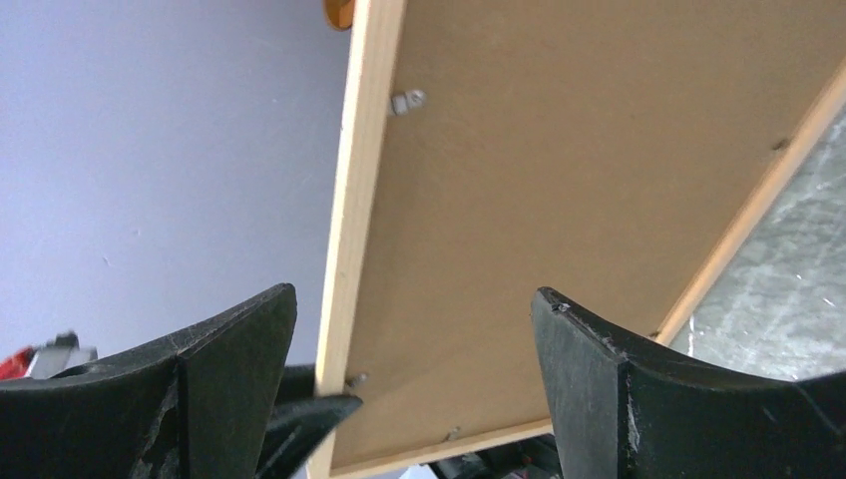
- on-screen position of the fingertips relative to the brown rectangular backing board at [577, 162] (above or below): below
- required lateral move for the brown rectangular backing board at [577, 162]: right
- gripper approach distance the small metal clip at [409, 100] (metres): 0.10
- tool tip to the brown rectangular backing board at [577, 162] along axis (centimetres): 12
